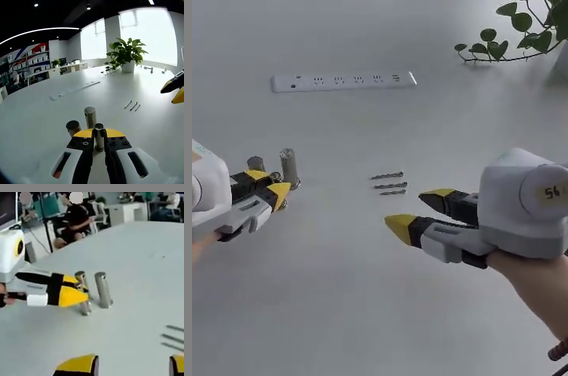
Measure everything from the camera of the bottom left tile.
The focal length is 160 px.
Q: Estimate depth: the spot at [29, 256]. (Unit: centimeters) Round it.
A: 208 centimeters.
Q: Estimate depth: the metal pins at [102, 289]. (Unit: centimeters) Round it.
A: 28 centimeters.
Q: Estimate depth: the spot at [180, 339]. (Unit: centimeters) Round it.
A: 19 centimeters.
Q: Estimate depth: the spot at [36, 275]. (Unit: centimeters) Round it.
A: 26 centimeters.
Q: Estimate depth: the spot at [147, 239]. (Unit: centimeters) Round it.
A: 62 centimeters.
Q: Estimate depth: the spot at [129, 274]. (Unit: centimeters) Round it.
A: 38 centimeters.
